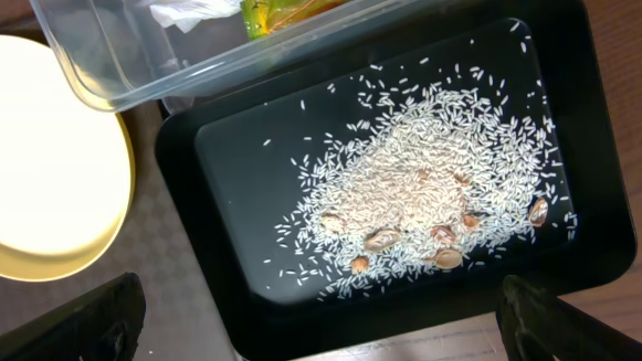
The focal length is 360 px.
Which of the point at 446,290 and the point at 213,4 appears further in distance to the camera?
the point at 446,290

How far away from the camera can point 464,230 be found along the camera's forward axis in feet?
0.864

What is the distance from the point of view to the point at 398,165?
0.257 meters

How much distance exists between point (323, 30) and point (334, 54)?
0.090 metres

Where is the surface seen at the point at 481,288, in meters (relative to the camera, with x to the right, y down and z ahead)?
(0.116, 0.078, 0.262)

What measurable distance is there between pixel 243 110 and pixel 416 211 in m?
0.146

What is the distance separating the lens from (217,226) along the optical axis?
0.905ft

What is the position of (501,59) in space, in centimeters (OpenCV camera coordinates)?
(12.1, -8.2, 24.0)

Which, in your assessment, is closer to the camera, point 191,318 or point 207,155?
point 207,155

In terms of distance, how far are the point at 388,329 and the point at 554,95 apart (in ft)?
0.642

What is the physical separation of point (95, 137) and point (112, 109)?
131 mm

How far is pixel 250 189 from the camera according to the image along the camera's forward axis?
0.273m

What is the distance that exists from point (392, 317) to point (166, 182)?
18.6 centimetres

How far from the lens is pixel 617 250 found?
231 mm

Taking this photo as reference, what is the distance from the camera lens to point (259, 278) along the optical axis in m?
0.287

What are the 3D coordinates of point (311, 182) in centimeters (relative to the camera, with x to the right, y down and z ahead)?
(-0.8, 0.2, 26.7)

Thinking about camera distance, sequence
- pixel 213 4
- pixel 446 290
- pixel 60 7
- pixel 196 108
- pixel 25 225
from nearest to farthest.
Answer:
pixel 60 7, pixel 213 4, pixel 196 108, pixel 446 290, pixel 25 225

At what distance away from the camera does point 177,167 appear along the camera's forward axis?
25.0cm

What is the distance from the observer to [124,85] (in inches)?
7.37

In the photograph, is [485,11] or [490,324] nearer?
[485,11]

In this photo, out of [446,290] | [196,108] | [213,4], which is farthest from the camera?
[446,290]

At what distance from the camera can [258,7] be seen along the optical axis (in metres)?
0.223

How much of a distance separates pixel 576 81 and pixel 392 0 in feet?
0.481
